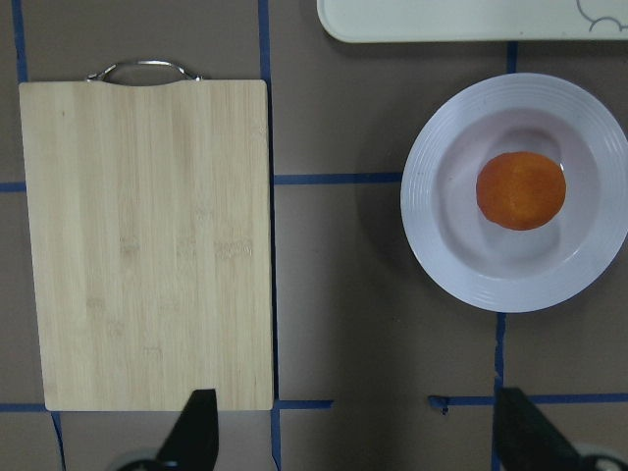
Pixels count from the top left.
Estimate how far from the lens the spot at <605, 423> is.
496 millimeters.
I'm wondering how far the spot at <36, 309> is from the spot at <176, 286>.
142 millimeters.
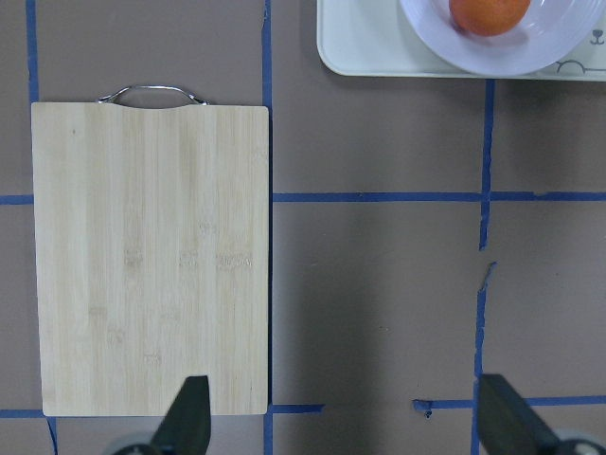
Estimate how far from the lens the spot at <565, 230> is.
486 millimeters.
I'm wondering how far the spot at <565, 230> is from the spot at <399, 50>.
270 millimeters.
